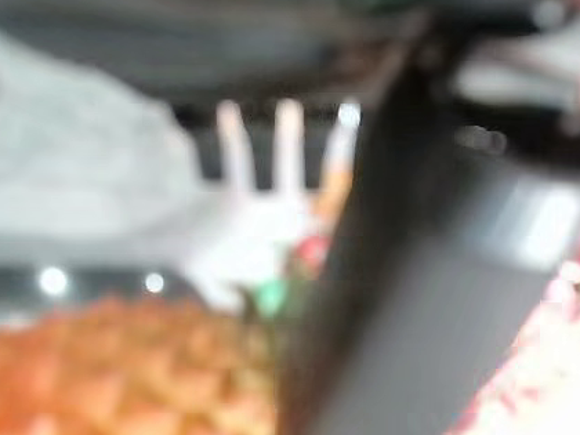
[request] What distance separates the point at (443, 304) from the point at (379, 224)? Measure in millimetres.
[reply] ~15 mm
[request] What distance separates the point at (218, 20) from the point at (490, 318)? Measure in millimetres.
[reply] ~55 mm
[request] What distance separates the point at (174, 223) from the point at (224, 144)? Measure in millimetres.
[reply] ~619 mm
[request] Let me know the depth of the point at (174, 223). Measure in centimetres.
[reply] ~73.3 cm
